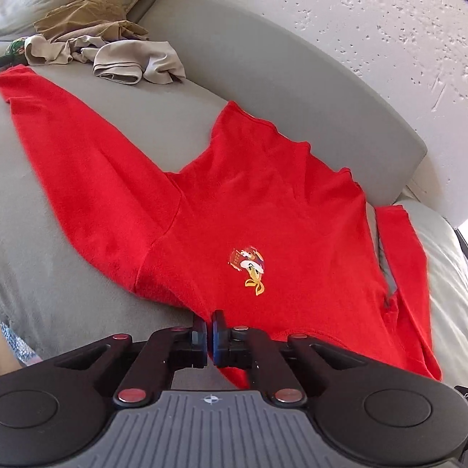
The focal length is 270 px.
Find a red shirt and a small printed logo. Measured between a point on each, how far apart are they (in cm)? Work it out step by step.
Red shirt: at (258, 233), depth ≈ 28.4 cm
Small printed logo: at (248, 259), depth ≈ 24.5 cm
Gap in the image plane ≈ 3.1 cm
Depth gap = 28.4 - 24.5 = 3.9 cm
Total distance = sqrt(gap in the image plane^2 + depth gap^2) = sqrt(3.1^2 + 3.9^2) = 5.0 cm
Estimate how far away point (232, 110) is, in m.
0.482
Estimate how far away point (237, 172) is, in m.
0.352
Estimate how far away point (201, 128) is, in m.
0.395
